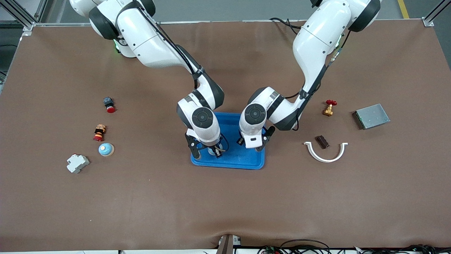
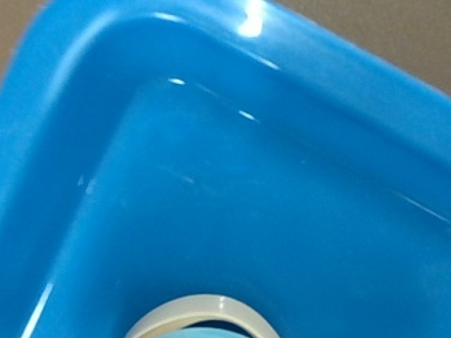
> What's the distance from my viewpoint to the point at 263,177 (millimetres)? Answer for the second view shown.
Estimated at 158 millimetres.
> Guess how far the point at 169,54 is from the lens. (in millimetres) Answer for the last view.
Its depth is about 143 millimetres.
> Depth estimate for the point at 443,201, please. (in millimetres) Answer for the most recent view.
Around 146 millimetres.
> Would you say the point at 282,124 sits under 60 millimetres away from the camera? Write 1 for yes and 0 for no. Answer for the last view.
0
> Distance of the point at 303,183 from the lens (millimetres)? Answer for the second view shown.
Somewhere near 158 millimetres.
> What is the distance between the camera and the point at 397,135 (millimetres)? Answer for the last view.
Maybe 125 millimetres.
